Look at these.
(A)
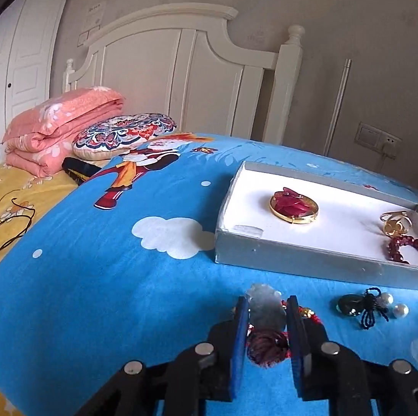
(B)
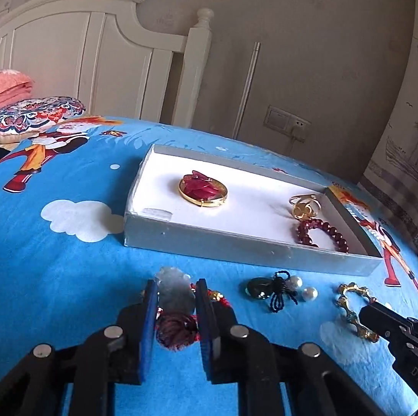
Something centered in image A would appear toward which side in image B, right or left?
left

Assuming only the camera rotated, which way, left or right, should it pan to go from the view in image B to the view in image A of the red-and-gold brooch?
left

